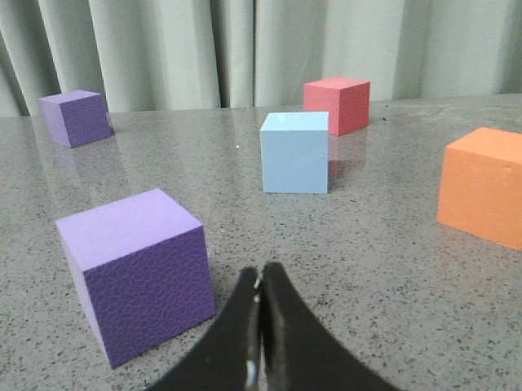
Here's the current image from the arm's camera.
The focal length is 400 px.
How far forward must the end effector still travel before its fingertips draw level with the orange cube located at [481, 182] in mm? Use a full sentence.
Measured along the approach axis, the fingertips are short of the orange cube located at [481, 182] by 161 mm.
The orange cube located at [481, 182], left of the hand or right of it? Use a full sentence.
Compared with the jaws, the orange cube located at [481, 182] is off to the right.
After going 31 mm forward, am I still short of the purple cube located at [134, 248]?
yes
Q: lateral offset of the purple cube located at [134, 248] from the end effector's fingertips. Give it in mm. Use a full sentence.
The left/right displacement of the purple cube located at [134, 248] relative to the tool tip is 62 mm to the left.
